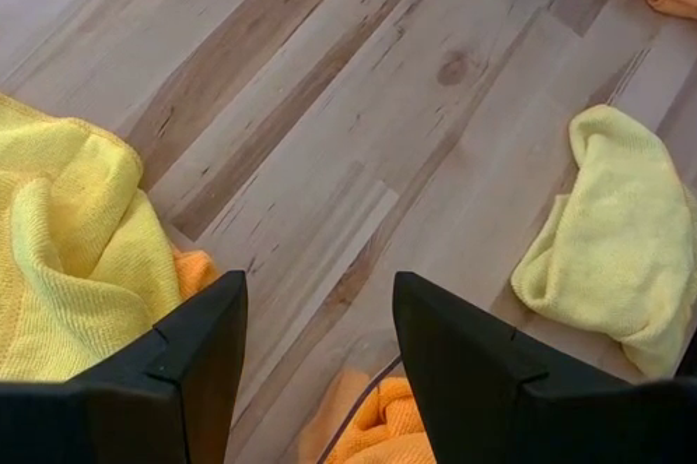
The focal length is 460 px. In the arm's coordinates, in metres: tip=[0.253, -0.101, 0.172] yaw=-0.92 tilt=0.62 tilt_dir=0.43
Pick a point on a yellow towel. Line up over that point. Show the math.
Yellow towel: at (615, 270)
Spot straight below the gripper: (256, 320)
Gap right in the image ≈ 0.227 m
Gap up in the image ≈ 0.029 m
Image right, in the arm's axes = (cos(yaw), sin(yaw)) = (cos(-0.92), sin(-0.92)) = (0.606, -0.796)
Image up, in the arm's axes = (-sin(yaw), cos(yaw)) = (0.796, 0.606)
Move = gap right × image right + gap up × image up = 0.227 × (0.606, -0.796) + 0.029 × (0.796, 0.606) = (0.161, -0.163) m
Goal = tip + move = (0.253, -0.101) + (0.161, -0.163) = (0.414, -0.264) m
Distance to move = √(0.161² + (-0.163)²) = 0.229 m
Lined up already (within 0.02 m)? 0.229 ≥ 0.02, so no
